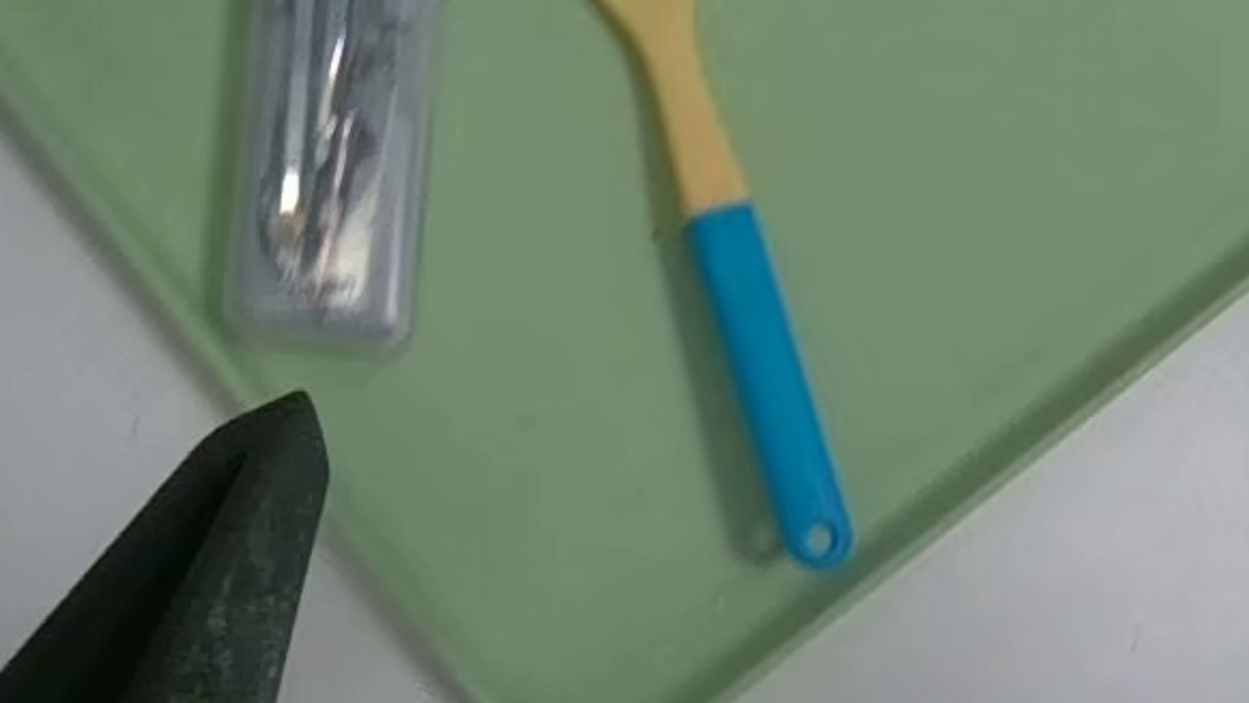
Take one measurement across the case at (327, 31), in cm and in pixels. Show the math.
Real size: about 3.6 cm
Opposite edges: (251, 24), (435, 41)
Size in pixels = sqrt((435 - 251)^2 + (41 - 24)^2) = 185 px
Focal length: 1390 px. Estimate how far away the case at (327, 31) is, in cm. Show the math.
Distance from the camera = focal length * real size / size in pixels = 1390 * 3.6 / 185 = 27.0 cm
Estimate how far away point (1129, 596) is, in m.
0.311
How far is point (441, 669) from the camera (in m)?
0.289
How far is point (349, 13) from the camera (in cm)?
27.4
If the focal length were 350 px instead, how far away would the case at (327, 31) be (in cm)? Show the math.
Distance from the camera = focal length * real size / size in pixels = 350 * 3.6 / 185 = 6.8 cm
